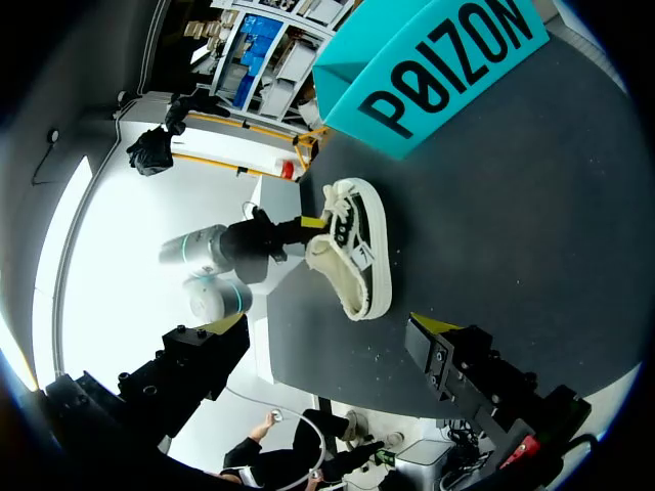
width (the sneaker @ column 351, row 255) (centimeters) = 13
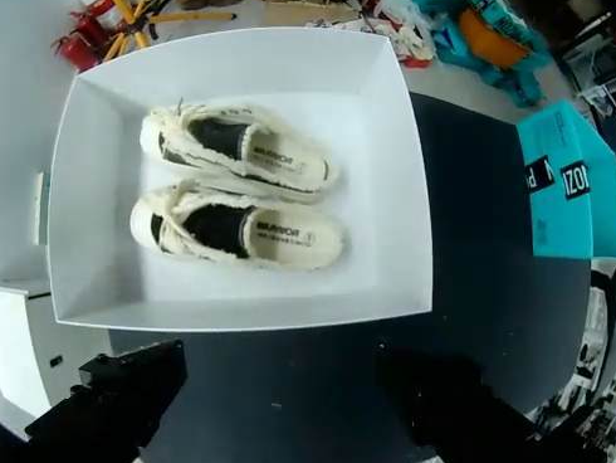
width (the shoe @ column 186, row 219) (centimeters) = 6
